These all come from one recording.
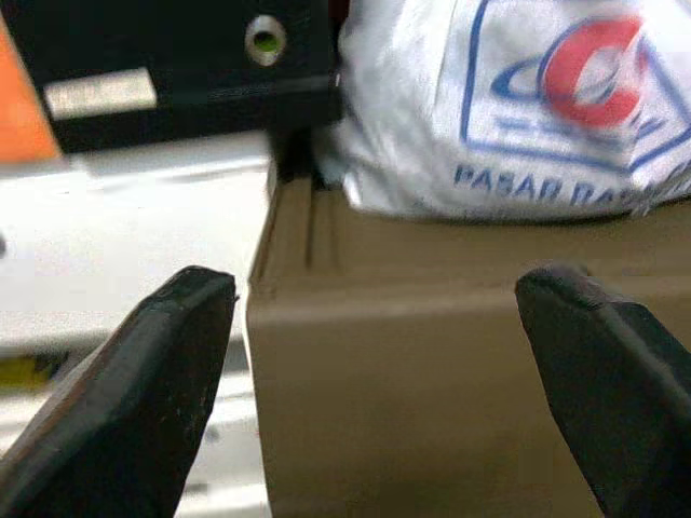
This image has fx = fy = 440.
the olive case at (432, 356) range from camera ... 0.234 metres.
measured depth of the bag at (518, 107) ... 0.288 metres.
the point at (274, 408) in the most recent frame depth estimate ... 0.238 metres.
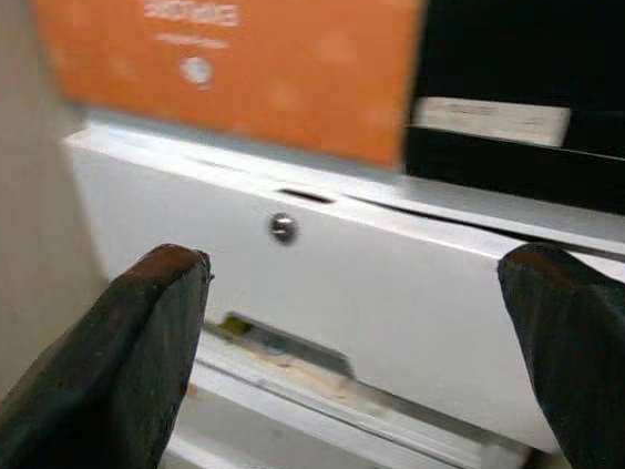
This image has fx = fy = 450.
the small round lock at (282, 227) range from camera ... 0.313 metres.
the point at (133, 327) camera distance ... 0.063 metres.
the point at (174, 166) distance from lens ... 0.336 metres.
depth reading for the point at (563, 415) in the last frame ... 0.076 metres.
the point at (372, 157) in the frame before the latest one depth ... 0.338 metres.
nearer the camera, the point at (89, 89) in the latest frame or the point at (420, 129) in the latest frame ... The point at (420, 129) in the latest frame.
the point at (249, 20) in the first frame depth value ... 0.282 metres.
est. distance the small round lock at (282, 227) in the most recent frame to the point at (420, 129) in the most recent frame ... 0.118 metres.
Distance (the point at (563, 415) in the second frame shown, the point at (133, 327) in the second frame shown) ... 0.072 metres.
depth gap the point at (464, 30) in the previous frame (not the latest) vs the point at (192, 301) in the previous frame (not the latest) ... 0.211 metres.
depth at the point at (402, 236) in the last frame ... 0.270 metres.
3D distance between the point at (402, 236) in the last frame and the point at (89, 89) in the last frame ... 0.267 metres.
